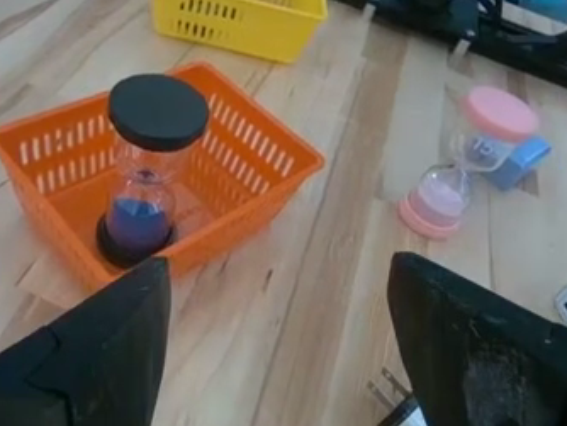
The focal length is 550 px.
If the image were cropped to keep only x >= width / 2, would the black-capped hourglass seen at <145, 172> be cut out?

Yes.

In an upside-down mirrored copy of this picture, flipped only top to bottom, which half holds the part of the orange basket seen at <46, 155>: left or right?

Left.

